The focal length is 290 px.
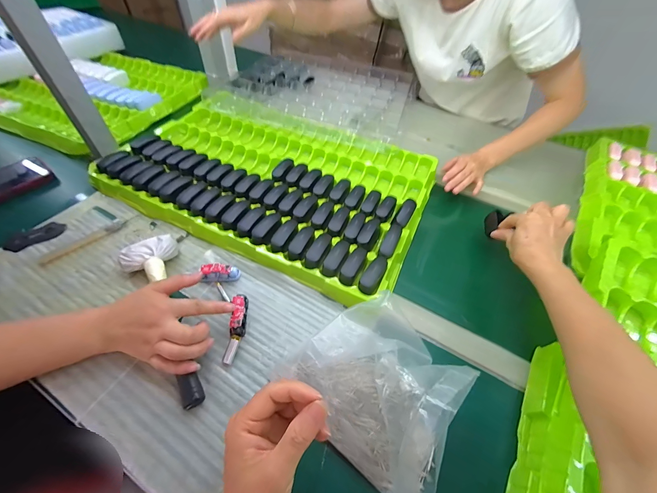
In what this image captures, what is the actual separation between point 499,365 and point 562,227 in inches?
8.31

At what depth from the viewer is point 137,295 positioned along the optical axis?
35.4 cm

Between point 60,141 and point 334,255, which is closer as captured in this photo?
point 334,255

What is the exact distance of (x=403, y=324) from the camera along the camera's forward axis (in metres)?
0.36

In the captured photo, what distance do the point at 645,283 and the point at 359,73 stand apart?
830 mm

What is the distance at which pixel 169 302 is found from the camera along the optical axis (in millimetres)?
343

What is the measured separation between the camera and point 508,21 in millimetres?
524

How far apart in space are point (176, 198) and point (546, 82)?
75.2 cm

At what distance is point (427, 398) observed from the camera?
0.25 meters

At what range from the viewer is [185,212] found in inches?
18.65

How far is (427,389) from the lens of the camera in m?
0.26

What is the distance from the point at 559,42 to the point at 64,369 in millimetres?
911

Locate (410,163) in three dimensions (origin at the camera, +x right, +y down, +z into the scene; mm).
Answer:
(179, -183, 627)

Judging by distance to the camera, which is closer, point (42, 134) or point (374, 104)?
point (42, 134)

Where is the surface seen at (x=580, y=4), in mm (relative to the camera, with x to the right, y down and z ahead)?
(1283, -1235, 1457)

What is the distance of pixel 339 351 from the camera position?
0.36 m

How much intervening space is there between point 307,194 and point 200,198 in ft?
0.60

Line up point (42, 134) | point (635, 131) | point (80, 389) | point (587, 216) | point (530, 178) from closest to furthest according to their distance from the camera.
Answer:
1. point (80, 389)
2. point (587, 216)
3. point (42, 134)
4. point (530, 178)
5. point (635, 131)

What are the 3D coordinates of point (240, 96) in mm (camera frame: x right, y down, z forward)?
(-213, -363, 690)

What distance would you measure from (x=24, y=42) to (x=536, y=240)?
78.3 cm

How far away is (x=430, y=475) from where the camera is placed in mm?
298

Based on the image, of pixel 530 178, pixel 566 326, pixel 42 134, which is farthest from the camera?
pixel 530 178

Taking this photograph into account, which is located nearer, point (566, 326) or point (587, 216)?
point (566, 326)
